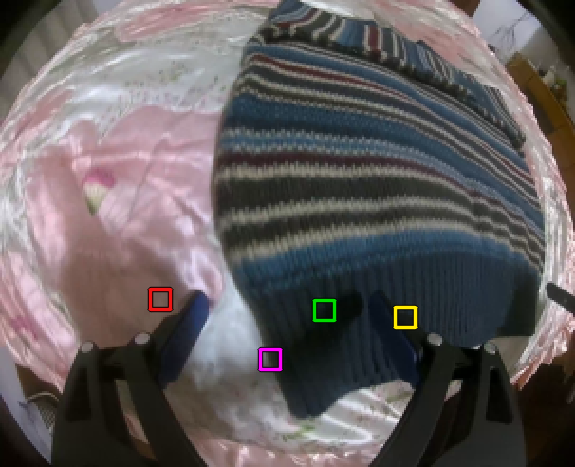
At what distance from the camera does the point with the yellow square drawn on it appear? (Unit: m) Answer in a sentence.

It's roughly 0.083 m from the lens.

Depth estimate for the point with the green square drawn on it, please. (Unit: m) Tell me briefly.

Close to 0.121 m.

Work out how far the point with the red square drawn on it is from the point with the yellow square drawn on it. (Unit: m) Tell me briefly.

About 0.126 m.

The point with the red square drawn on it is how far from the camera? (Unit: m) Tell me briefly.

Depth: 0.106 m.

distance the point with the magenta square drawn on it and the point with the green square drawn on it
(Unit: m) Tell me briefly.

Approximately 0.042 m.

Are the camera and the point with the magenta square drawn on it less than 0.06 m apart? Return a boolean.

False

